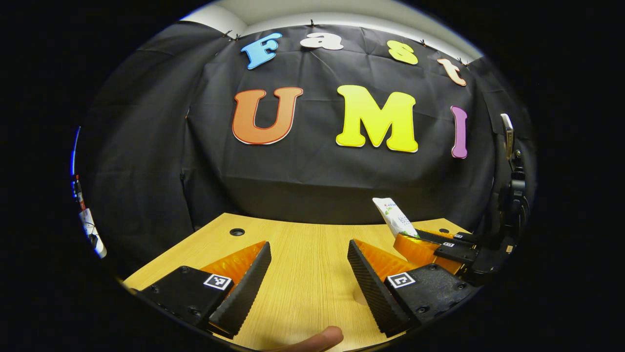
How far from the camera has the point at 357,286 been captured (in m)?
0.235

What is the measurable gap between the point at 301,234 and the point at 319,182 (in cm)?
21.1

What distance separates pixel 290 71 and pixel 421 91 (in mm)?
628

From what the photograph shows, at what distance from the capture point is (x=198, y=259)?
0.247 m

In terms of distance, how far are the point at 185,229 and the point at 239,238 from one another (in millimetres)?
400

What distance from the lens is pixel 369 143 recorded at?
0.538 meters

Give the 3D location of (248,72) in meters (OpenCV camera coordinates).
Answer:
(-0.298, -0.582, 0.532)

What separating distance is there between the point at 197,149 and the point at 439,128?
1.087 metres

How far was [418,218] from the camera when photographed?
554mm

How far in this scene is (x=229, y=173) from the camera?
1.797ft

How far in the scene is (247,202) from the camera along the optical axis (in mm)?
569

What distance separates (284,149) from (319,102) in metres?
0.249

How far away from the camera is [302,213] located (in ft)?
1.858

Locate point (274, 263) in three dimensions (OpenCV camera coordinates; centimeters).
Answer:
(-8.4, 21.6, 30.3)

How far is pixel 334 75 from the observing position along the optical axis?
522mm

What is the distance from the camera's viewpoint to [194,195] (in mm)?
553

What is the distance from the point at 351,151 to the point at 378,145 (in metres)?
0.112

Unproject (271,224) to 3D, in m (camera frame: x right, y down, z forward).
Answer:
(-0.142, 0.181, 0.531)
